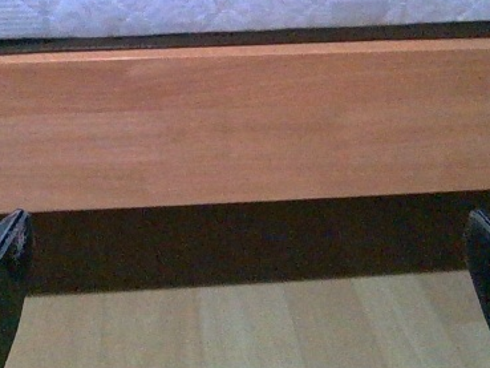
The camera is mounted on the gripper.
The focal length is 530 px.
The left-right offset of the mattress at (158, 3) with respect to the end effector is 5cm left.
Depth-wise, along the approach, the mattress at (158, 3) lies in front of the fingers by 38cm.
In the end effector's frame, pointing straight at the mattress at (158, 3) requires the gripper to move down.
